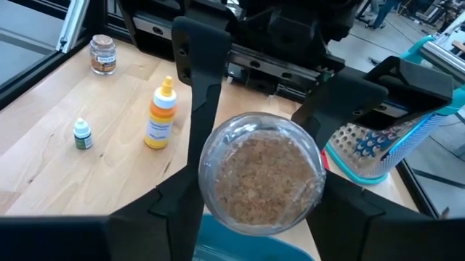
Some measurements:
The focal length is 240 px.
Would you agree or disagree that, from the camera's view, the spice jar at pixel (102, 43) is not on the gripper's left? Disagree.
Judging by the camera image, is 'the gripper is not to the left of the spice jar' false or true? True.
